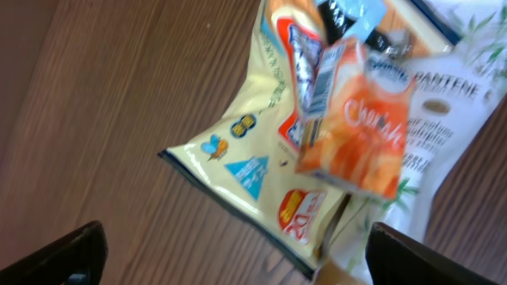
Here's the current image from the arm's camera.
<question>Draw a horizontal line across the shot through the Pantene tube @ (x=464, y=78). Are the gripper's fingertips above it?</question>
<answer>no</answer>
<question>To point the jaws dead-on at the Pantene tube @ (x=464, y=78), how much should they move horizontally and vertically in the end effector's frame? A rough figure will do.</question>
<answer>right: 0.12 m, up: 0.04 m</answer>
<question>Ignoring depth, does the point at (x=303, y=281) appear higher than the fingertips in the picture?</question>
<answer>no</answer>
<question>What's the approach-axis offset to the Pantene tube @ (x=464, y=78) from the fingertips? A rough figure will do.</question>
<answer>0.08 m</answer>
